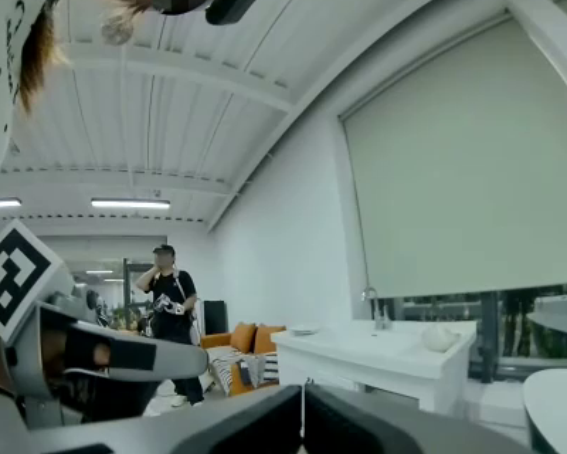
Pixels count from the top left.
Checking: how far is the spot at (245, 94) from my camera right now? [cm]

The camera is 174.5 cm from the spot at (245, 94).

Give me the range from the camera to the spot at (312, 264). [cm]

Estimated at 169.1 cm.

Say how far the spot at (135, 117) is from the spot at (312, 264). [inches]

Best guess: 89.4 in.

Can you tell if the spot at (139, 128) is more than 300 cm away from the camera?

No

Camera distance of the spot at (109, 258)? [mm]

Maybe 3785 mm.

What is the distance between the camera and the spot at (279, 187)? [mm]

Maybe 2301 mm.

